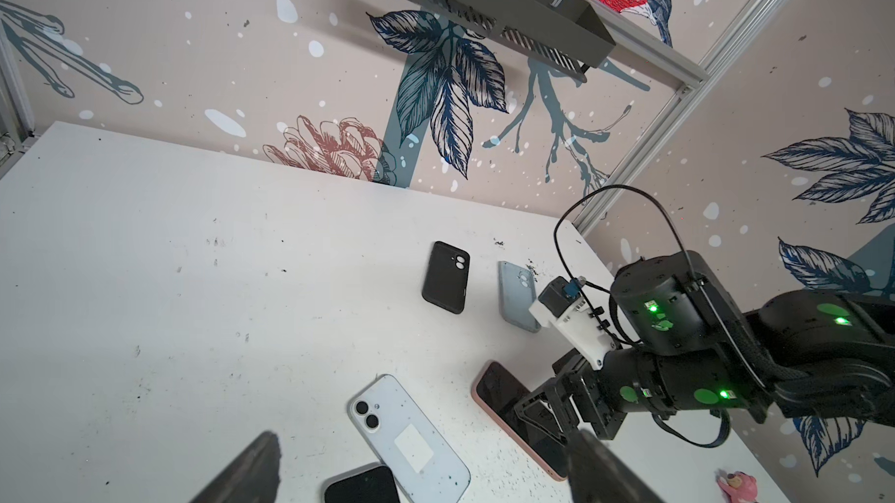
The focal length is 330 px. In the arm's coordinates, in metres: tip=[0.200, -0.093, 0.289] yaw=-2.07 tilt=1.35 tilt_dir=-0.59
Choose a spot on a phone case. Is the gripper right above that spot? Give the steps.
Phone case: at (432, 475)
Spot straight below the gripper: below the image
Offset right in the image ≈ 0.125 m
Offset up in the image ≈ 0.092 m
Image right, in the arm's axes = (cos(yaw), sin(yaw)) = (cos(-2.07), sin(-2.07)) = (-0.479, -0.878)
Image up, in the arm's axes = (-sin(yaw), cos(yaw)) = (0.878, -0.479)
Move = offset right × image right + offset up × image up = 0.125 × (-0.479, -0.878) + 0.092 × (0.878, -0.479) = (0.021, -0.154) m
Goal = tip + move = (0.200, -0.093) + (0.021, -0.154) = (0.221, -0.247) m
Distance to move = √(0.021² + (-0.154)²) = 0.155 m
Lined up (within 0.02 m)? 0.155 ≥ 0.02, so no
